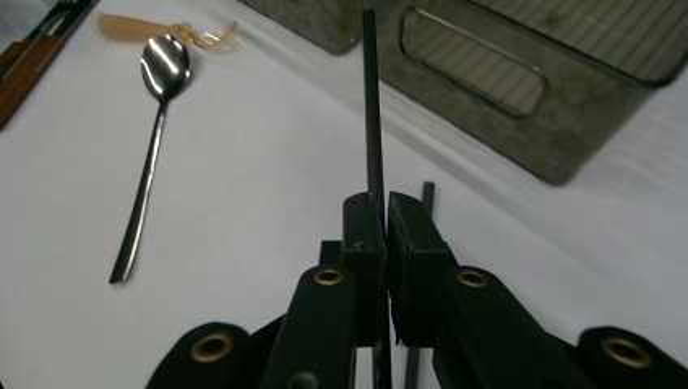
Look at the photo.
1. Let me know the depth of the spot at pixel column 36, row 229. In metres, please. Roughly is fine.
About 0.21 metres
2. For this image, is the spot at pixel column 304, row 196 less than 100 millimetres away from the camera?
Nope
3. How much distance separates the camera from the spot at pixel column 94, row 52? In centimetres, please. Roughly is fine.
About 29 centimetres
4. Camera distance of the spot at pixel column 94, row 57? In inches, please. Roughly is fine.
About 11 inches
